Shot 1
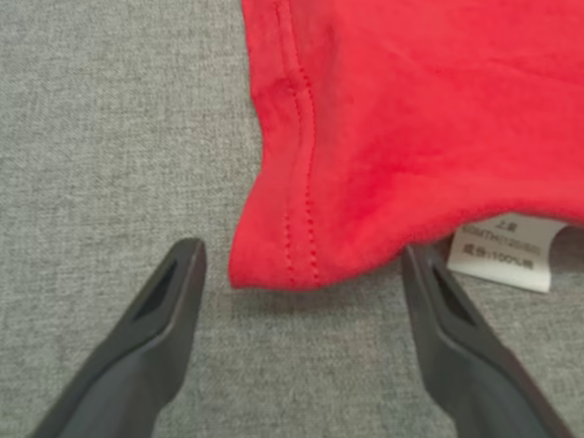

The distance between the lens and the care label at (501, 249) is 12.3 cm.
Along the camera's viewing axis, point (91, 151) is 13.6 cm out.
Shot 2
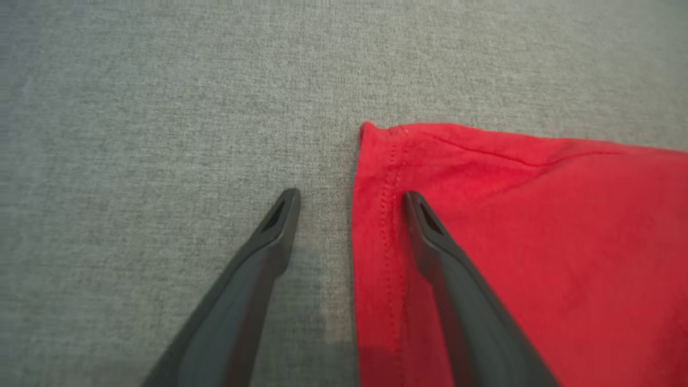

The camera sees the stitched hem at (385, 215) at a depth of 9.5 cm.
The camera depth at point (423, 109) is 11.2 cm.
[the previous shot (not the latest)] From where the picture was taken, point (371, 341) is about 11.3 cm away.
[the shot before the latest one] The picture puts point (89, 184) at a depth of 13.1 cm.
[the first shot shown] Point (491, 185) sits 11.9 cm from the camera.
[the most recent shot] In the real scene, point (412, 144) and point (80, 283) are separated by 12.4 cm, point to point.
